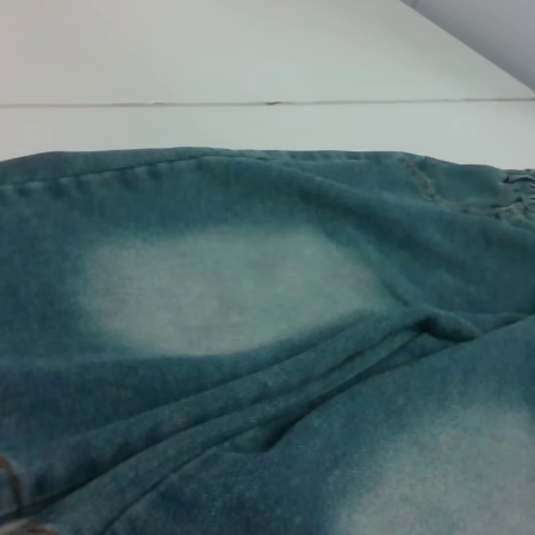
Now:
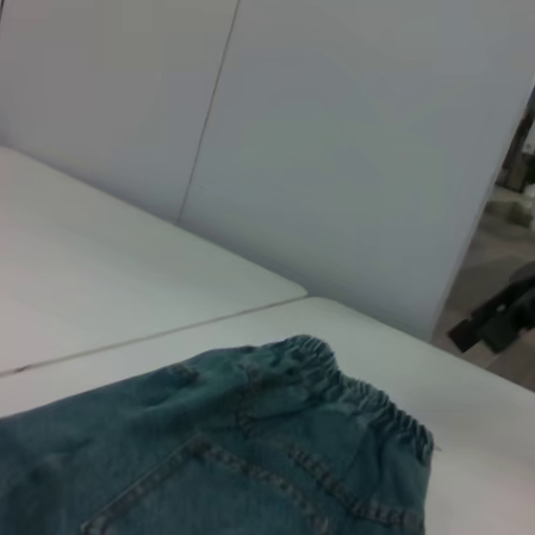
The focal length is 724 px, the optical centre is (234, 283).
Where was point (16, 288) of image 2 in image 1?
[266, 36]
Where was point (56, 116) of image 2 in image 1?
out of view
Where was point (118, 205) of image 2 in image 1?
out of view
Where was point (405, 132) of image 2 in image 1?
out of view
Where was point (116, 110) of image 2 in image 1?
out of view
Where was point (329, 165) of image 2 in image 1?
out of view
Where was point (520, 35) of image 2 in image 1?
out of view
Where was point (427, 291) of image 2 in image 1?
out of view
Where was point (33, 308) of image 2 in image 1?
[281, 56]
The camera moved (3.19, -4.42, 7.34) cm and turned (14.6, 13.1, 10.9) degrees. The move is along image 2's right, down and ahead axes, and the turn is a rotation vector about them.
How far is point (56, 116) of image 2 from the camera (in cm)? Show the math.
Same point in image 1: out of view, so can't triangulate
Depth ~ 113.4 cm
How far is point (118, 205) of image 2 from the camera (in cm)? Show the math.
Same point in image 1: out of view, so can't triangulate
Depth ~ 103.1 cm
